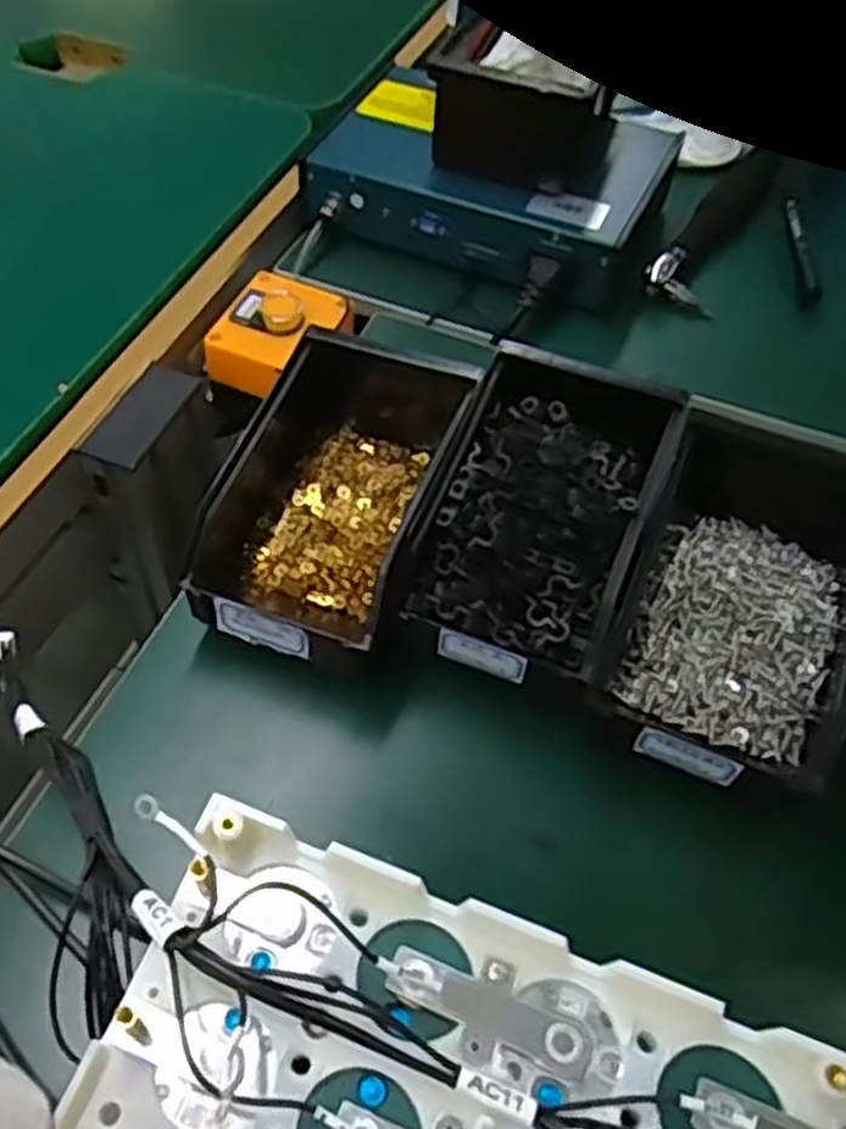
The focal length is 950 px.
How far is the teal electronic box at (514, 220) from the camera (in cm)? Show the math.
Opposite edges: (329, 133), (645, 225)
True size parallel to the image plane ≈ 23.9 cm
Size in the image = √((645 - 329)² + (225 - 133)²) = 329 px
Depth = focal length × true size / size in the image = 950 × 23.9 / 329 = 69.0 cm
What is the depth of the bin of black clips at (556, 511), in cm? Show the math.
Opposite edges: (595, 368), (476, 668)
True size parallel to the image plane ≈ 17.0 cm
Size in the image = √((595 - 476)² + (668 - 368)²) = 323 px
Depth = focal length × true size / size in the image = 950 × 17.0 / 323 = 50.0 cm
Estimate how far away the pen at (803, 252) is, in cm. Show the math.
Opposite edges: (792, 196), (812, 307)
True size parallel to the image plane ≈ 7.9 cm
Size in the image = √((812 - 792)² + (307 - 196)²) = 113 px
Depth = focal length × true size / size in the image = 950 × 7.9 / 113 = 66.4 cm
